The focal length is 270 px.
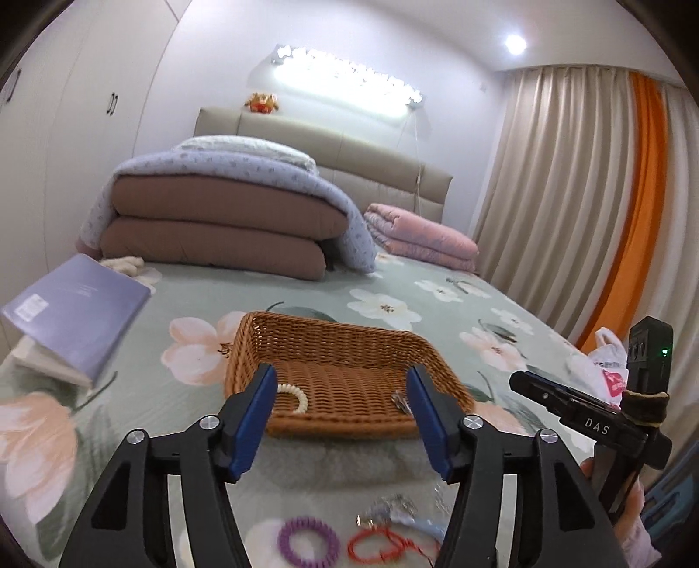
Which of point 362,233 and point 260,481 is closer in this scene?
point 260,481

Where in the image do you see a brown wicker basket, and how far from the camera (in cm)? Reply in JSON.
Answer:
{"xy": [331, 345], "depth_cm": 39.5}

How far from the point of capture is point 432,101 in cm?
168.3

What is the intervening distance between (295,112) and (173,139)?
2.872 feet

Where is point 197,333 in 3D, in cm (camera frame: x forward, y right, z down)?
(37.7, -23.0, 5.3)

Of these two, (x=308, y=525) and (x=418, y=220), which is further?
(x=418, y=220)

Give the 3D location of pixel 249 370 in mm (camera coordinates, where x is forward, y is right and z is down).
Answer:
(294, -111, 83)

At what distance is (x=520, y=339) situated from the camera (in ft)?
2.447

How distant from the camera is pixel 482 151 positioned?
1982 mm

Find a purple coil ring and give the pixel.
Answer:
(309, 542)

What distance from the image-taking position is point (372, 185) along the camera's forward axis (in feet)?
5.690

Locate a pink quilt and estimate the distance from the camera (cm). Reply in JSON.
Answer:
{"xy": [419, 236], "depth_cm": 134.0}

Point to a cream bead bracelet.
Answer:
(299, 395)

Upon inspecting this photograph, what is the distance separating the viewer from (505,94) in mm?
1732

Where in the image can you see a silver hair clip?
(399, 400)

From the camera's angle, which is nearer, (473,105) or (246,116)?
(246,116)

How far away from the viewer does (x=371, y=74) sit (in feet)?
4.697

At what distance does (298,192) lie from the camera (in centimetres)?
64.1

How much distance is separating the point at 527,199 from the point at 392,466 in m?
2.105

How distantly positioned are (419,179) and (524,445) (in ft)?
6.703

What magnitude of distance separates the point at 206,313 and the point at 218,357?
0.123 m

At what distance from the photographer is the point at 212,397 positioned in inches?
10.93

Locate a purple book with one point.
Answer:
(74, 315)
